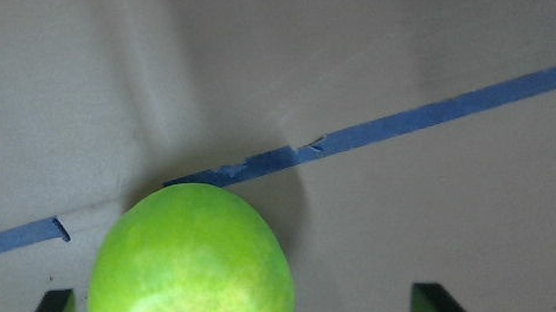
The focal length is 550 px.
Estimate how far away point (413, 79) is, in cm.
23.3
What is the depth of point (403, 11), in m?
0.227
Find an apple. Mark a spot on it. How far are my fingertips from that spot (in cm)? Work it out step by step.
Where the fingertips would meet: at (239, 298), depth: about 16.0 cm
Apple: at (192, 284), depth: about 18.8 cm
Ahead = object depth - fingertip depth = 18.8 - 16.0 = 2.8 cm
Right of the fingertips: about -1.4 cm
Down from the fingertips: about 0.5 cm
Total distance = sqrt(ahead^2 + right^2 + down^2) = sqrt(2.8^2 + (-1.4)^2 + 0.5^2) = 3.2 cm
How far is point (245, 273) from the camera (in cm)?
19.4
